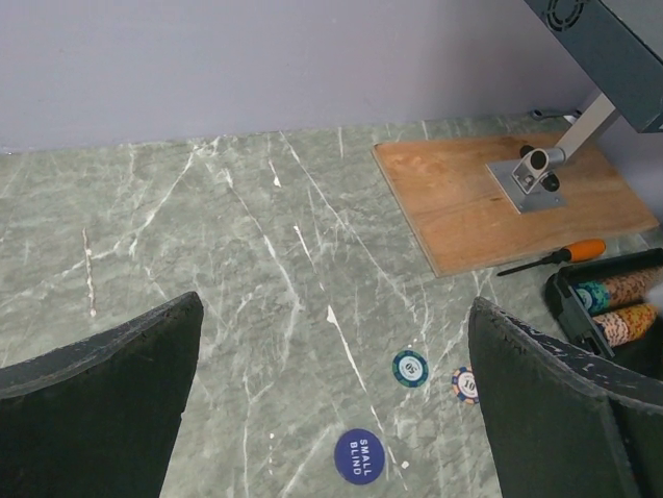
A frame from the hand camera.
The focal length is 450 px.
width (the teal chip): 41 mm
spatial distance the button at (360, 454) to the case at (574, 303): 309 mm
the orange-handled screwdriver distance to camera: 618 mm
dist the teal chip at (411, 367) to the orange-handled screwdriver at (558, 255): 288 mm
